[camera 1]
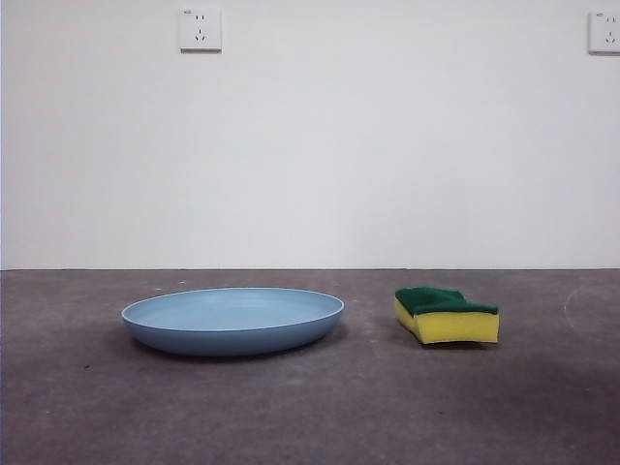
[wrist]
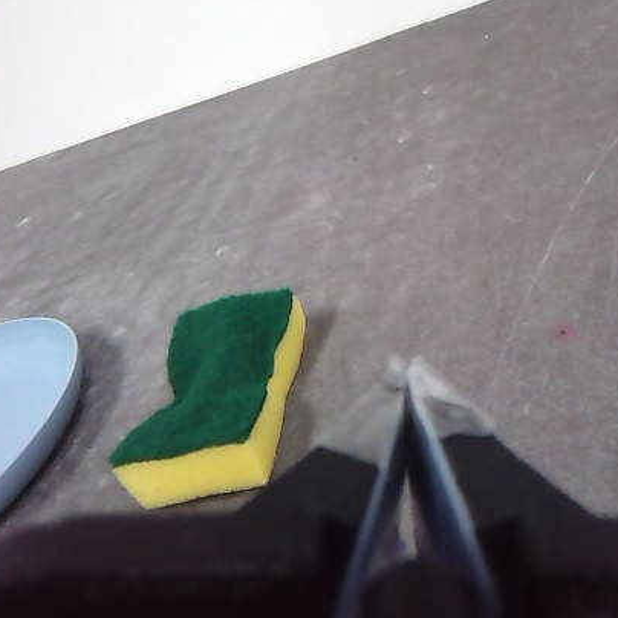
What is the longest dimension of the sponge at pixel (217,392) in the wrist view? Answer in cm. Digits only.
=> 11.0
